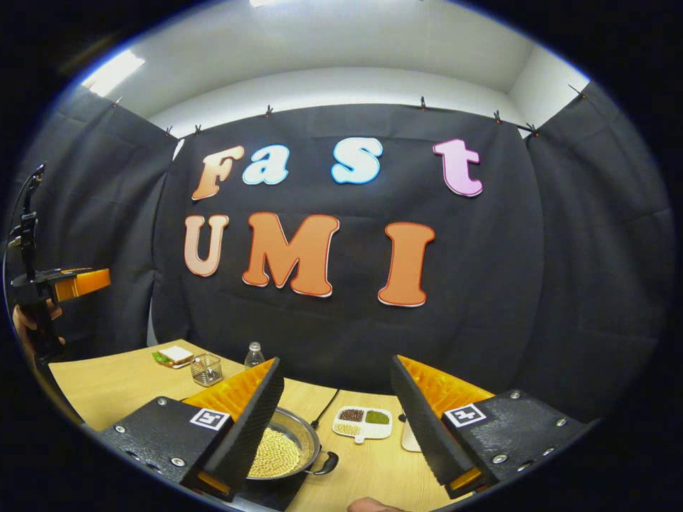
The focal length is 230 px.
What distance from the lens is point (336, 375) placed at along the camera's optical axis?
0.66m

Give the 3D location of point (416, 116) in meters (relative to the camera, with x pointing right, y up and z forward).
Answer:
(0.260, 0.546, 0.643)

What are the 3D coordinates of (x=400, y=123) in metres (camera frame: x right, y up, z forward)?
(0.199, 0.507, 0.652)

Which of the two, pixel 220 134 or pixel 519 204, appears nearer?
pixel 519 204

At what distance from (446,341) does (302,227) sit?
57.9cm

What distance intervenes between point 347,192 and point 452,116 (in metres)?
0.52

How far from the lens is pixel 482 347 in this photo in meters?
0.57

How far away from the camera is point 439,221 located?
62.1 centimetres

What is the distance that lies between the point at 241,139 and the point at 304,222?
51.9 centimetres

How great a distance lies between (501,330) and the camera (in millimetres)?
564

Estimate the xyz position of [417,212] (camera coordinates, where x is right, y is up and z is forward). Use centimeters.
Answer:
(21.5, 14.4, 63.3)

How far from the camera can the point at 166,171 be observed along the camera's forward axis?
865 mm

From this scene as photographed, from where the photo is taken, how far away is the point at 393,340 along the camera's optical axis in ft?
2.06

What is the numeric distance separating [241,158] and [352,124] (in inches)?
16.87

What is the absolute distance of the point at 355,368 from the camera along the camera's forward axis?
0.65 m

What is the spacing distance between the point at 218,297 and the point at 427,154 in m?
0.90

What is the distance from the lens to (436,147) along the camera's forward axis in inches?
24.62

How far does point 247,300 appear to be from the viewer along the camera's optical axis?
0.73 m

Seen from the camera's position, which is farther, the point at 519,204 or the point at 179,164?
the point at 179,164

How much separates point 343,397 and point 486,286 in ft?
1.84
